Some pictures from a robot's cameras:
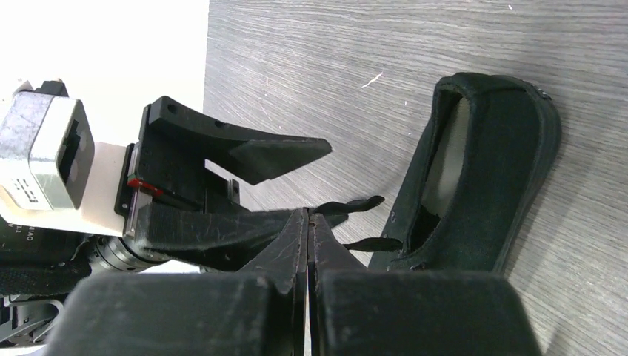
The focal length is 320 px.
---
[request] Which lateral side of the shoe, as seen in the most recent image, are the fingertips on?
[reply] left
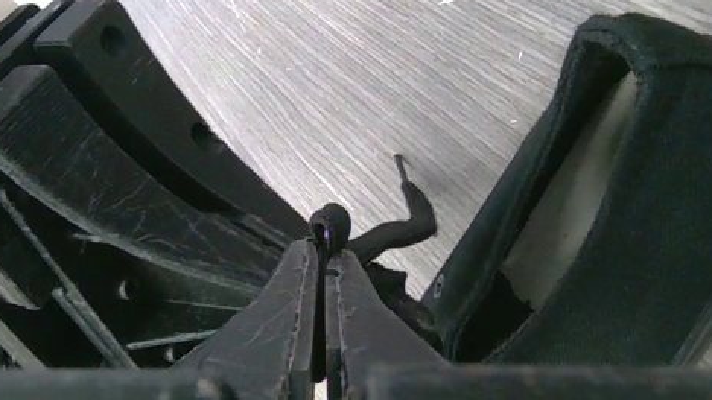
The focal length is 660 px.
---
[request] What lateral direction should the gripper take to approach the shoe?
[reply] right
